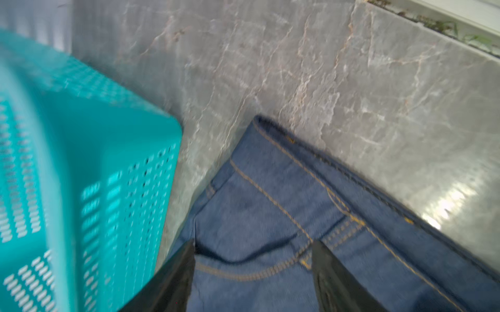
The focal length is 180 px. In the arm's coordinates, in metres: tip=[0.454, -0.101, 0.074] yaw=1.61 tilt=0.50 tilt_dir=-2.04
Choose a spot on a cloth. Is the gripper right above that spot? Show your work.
Cloth: pixel (282, 197)
Where the gripper would land: (278, 201)
Gap right in the picture: about 0.003 m
Gap up in the picture: about 0.004 m
Picture right, in the arm's axes = (cos(yaw), sin(yaw)) = (cos(1.61), sin(1.61)) = (-0.039, 0.999)
Picture up, in the arm's axes = (-sin(yaw), cos(yaw)) = (-0.999, -0.039)
Move = gap right * picture right + gap up * picture up = 0.003 * (-0.039, 0.999) + 0.004 * (-0.999, -0.039) = (-0.004, 0.003) m
Target = tip + move = (0.454, -0.101) + (-0.004, 0.003) = (0.450, -0.098) m
Distance to move = sqrt((-0.004)^2 + 0.003^2) = 0.005 m
Lined up (within 0.02 m)? 0.005 < 0.02, so yes
